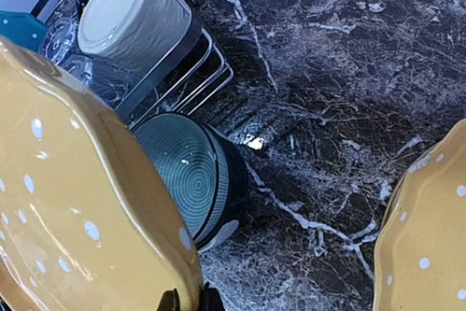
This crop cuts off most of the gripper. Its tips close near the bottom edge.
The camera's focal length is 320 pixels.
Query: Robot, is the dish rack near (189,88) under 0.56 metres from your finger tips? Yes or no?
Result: yes
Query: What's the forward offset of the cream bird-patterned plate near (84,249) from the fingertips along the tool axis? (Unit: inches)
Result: 1.2
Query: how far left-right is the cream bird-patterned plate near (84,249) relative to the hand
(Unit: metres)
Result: left: 0.045
